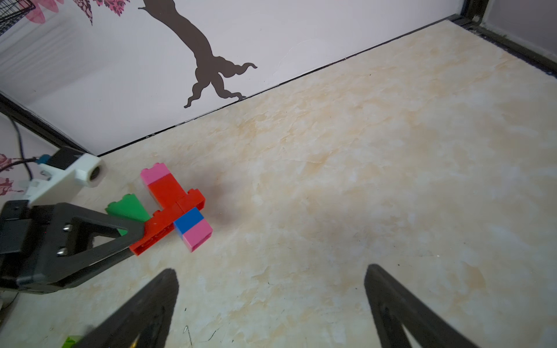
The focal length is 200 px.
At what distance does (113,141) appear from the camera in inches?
27.17

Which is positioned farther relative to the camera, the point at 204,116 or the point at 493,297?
the point at 204,116

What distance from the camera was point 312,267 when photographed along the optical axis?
0.24 m

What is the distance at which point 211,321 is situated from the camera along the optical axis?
246 mm

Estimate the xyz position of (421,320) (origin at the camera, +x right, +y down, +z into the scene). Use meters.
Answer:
(0.048, 0.045, 0.062)

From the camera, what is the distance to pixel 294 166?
33.9cm

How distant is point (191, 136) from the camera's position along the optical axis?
0.53 meters

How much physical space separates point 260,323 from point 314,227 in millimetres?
123

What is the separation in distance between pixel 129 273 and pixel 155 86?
0.45 m

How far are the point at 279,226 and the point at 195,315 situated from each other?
0.15 meters

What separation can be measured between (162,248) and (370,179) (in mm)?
360

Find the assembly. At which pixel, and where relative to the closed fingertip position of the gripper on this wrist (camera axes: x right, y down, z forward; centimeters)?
(178, 205), offset (-12.1, -0.5, 15.7)

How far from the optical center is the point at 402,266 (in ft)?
0.68

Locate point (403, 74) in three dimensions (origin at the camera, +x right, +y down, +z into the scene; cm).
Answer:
(25.0, -16.4, 36.8)

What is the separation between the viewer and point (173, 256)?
325 millimetres

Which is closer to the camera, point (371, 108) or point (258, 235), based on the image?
point (258, 235)

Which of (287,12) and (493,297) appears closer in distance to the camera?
(493,297)

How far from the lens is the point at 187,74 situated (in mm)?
538
